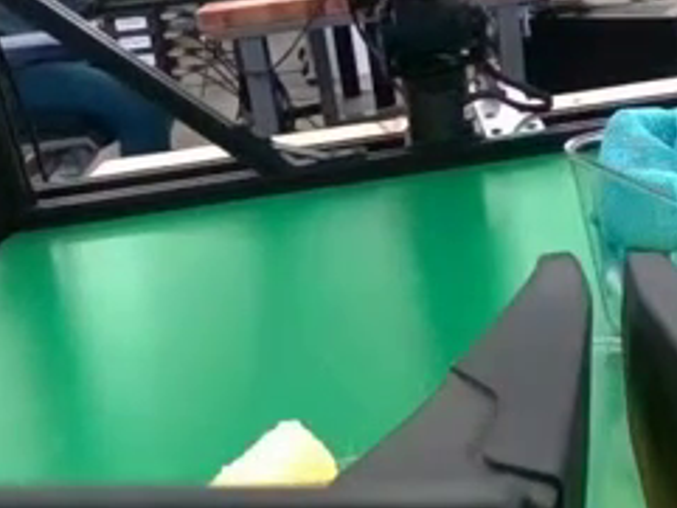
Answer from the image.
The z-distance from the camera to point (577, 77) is 287.2 centimeters.
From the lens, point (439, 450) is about 6.4 centimeters away.
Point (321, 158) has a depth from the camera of 80.4 centimeters.
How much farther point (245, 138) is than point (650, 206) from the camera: 40.4 centimeters.
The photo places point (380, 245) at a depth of 65.5 centimeters.
